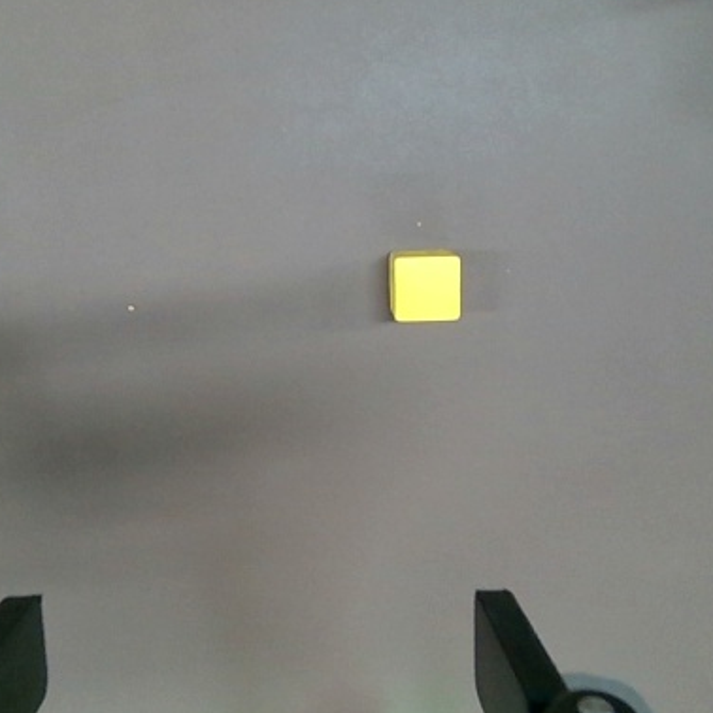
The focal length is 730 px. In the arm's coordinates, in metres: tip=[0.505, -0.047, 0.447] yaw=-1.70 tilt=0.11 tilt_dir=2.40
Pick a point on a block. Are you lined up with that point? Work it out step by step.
Block: pixel (427, 285)
Spot straight below the gripper: (324, 300)
Gap right in the image: about 0.079 m
Gap up in the image: about 0.018 m
Image right, in the arm's axes = (cos(yaw), sin(yaw)) = (cos(-1.70), sin(-1.70)) = (-0.129, -0.992)
Image up, in the arm's axes = (-sin(yaw), cos(yaw)) = (0.992, -0.129)
Move = gap right * image right + gap up * image up = 0.079 * (-0.129, -0.992) + 0.018 * (0.992, -0.129) = (0.008, -0.081) m
Goal = tip + move = (0.505, -0.047) + (0.008, -0.081) = (0.513, -0.128) m
Distance to move = sqrt(0.008^2 + (-0.081)^2) = 0.081 m
Lined up (within 0.02 m)? 0.081 >= 0.02, so no
